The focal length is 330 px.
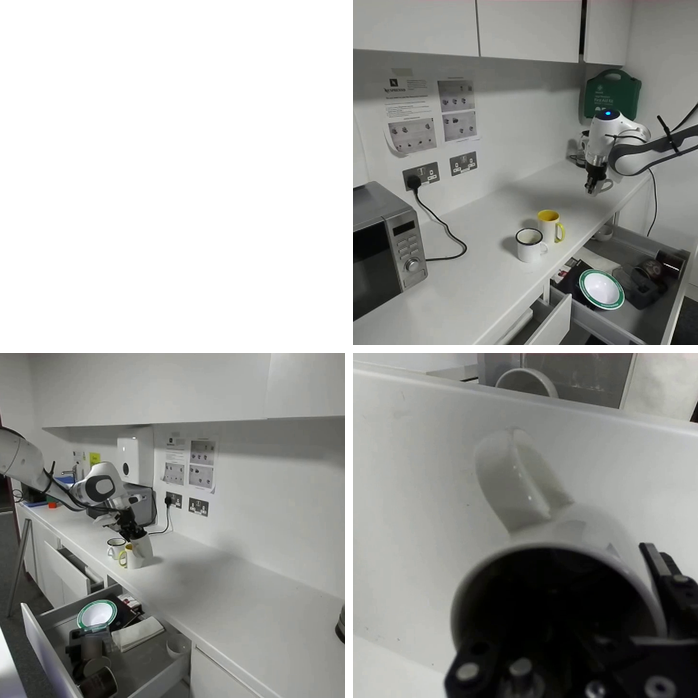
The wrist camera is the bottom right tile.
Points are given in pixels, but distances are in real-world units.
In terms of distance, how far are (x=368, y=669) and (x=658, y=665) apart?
0.785m

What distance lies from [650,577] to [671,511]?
0.200 m

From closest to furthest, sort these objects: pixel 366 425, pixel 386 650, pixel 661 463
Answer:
pixel 661 463
pixel 366 425
pixel 386 650

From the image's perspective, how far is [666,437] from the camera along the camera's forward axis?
27.1cm

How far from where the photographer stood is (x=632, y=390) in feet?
1.411

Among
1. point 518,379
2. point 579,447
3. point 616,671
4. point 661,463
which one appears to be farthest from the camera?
point 518,379

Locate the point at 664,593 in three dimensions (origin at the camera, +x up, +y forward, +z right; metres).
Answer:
(-0.025, 0.115, 0.051)

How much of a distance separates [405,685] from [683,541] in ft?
2.069

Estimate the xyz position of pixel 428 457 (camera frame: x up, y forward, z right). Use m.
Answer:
(0.082, 0.414, -0.114)

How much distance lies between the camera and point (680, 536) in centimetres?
30.8

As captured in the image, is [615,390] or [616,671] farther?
[615,390]

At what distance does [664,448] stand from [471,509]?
0.244 meters

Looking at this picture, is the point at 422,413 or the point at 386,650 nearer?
the point at 422,413

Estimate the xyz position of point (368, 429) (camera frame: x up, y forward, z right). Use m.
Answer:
(0.119, 0.437, -0.191)

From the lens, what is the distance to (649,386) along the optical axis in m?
0.414

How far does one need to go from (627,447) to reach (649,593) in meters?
0.210

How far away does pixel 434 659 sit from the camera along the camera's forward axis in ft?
2.222

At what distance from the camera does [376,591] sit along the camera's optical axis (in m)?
0.642

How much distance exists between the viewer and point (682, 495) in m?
0.288

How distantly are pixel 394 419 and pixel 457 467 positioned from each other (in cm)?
9.2

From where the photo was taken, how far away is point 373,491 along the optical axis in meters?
0.495

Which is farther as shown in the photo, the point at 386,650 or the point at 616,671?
the point at 386,650

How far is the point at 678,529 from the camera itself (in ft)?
1.003
